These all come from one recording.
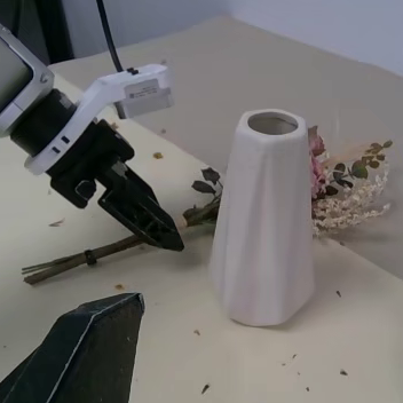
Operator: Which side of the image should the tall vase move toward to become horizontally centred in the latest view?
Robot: left
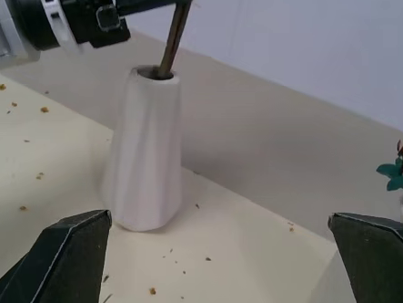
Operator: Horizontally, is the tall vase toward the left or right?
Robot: left
